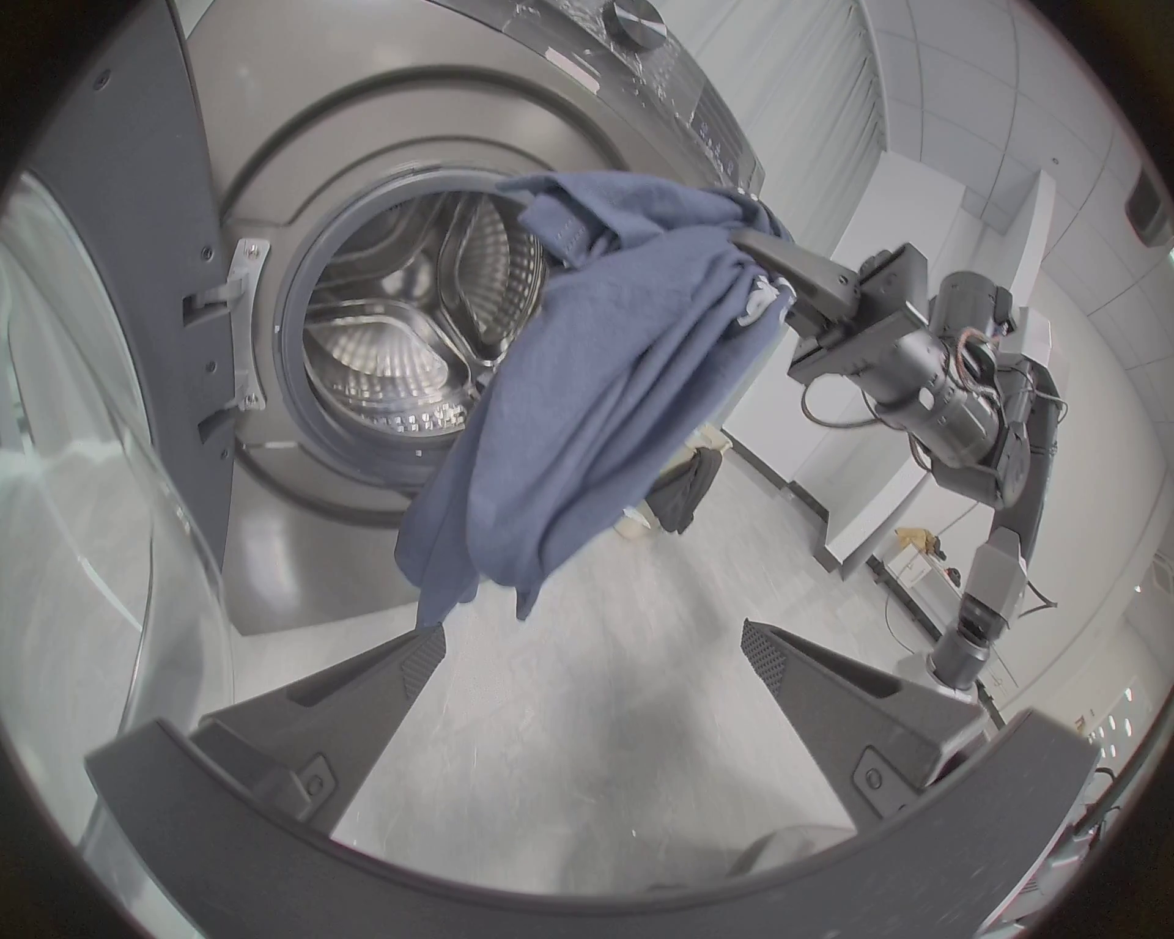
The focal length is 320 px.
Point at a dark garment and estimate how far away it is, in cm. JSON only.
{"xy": [682, 487], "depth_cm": 76.8}
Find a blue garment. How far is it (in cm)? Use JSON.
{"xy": [633, 350], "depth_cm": 13.6}
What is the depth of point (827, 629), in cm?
104.6
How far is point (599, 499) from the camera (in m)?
0.154
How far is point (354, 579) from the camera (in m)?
0.363
